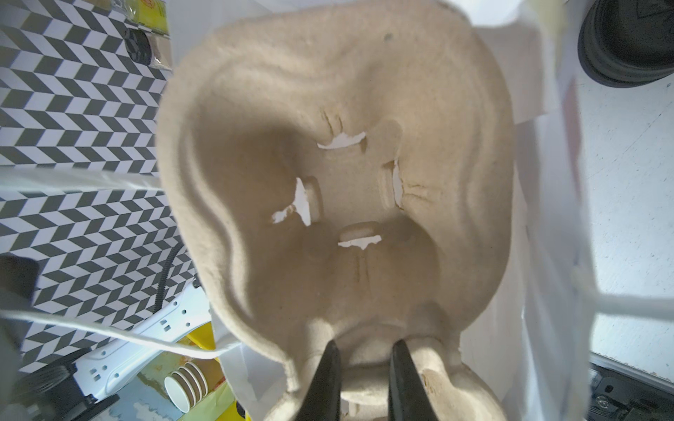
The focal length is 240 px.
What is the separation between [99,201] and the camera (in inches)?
20.05

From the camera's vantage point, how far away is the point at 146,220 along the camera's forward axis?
1.927 ft

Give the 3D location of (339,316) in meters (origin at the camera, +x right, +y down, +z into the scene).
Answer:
(-0.002, 0.038, 0.094)

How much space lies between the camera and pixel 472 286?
8.5cm

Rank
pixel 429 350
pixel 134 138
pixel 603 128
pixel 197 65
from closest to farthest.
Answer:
pixel 197 65, pixel 429 350, pixel 603 128, pixel 134 138

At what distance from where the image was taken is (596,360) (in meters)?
0.273

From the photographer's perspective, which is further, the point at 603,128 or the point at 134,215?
the point at 134,215

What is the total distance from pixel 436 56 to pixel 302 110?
0.041 metres

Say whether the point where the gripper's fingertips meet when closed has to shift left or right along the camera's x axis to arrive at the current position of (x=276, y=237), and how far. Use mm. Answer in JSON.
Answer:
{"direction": "left", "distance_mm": 34}

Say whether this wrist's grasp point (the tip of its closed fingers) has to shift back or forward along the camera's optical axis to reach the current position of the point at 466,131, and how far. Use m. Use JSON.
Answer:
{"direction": "back", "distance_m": 0.023}

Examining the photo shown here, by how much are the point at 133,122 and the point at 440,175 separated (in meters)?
0.662

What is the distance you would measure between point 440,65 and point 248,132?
0.062 meters

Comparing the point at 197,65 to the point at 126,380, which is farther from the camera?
the point at 126,380

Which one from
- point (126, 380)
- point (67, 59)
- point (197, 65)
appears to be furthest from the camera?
point (67, 59)

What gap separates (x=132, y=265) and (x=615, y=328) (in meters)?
0.908

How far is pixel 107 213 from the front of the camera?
0.526 metres

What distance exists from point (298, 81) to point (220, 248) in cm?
5.6

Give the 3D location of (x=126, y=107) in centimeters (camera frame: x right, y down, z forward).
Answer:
(-45.2, -20.7, 48.6)

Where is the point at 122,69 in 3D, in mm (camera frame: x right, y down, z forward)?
(-438, -267, 464)

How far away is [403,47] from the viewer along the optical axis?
0.062 meters

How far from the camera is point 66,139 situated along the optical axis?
441 mm

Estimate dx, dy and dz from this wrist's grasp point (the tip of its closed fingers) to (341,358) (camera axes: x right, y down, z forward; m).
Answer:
(-0.006, -0.003, -0.009)

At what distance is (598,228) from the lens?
0.809 feet

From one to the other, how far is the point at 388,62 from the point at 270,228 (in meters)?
0.070

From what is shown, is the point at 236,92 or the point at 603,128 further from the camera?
the point at 603,128

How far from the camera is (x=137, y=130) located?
1.673ft

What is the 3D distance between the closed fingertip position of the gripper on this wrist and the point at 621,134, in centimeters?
31.1
